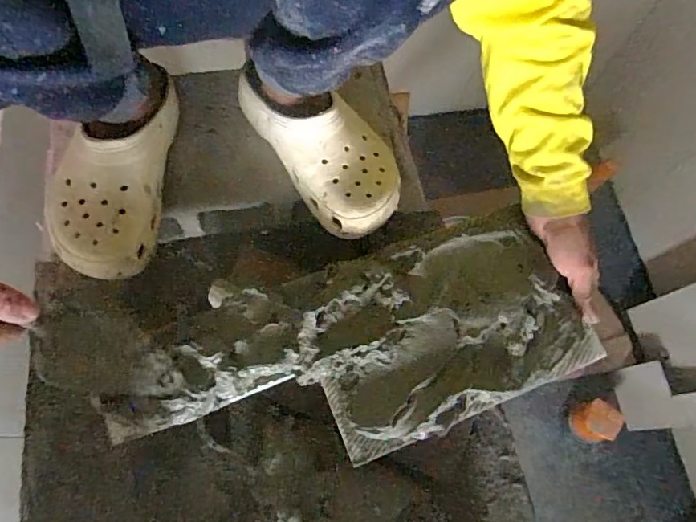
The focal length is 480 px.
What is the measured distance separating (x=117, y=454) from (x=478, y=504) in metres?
0.395

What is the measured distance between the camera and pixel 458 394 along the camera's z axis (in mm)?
465

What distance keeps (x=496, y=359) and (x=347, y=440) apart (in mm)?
166

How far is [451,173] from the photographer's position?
3.798 ft

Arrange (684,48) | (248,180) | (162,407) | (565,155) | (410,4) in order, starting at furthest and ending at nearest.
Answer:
(684,48) → (248,180) → (565,155) → (162,407) → (410,4)

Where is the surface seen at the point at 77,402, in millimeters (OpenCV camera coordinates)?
(-305, 159, 530)

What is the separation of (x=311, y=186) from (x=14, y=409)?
0.476m

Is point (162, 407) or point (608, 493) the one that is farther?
point (608, 493)

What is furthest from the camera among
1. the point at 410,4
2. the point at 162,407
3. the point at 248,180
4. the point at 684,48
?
the point at 684,48

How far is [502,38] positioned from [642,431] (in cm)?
156.8

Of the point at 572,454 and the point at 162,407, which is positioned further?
the point at 572,454

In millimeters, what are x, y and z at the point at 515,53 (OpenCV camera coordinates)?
(149, -185, 440)

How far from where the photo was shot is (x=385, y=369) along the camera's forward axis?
1.557 feet

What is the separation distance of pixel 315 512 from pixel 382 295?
214mm

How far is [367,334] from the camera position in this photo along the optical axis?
19.42 inches

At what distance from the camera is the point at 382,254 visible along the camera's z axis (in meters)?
0.517

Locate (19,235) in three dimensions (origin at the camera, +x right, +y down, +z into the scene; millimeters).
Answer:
(-525, -40, 749)

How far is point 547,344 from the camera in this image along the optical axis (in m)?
0.501

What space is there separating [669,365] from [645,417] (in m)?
0.185

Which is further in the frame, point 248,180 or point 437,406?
point 248,180

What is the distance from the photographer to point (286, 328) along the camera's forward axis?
471 mm

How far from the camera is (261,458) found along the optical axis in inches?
19.58

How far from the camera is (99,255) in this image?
1.557 feet
